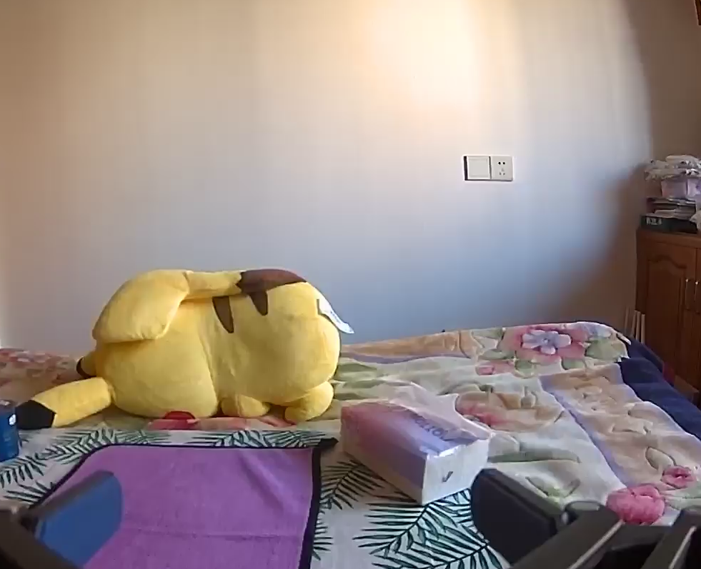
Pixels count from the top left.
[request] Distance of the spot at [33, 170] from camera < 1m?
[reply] no
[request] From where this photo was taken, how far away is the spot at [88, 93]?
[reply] about 1.67m
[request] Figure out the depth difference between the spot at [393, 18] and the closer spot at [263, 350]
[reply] about 0.91m
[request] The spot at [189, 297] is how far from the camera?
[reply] about 0.77m
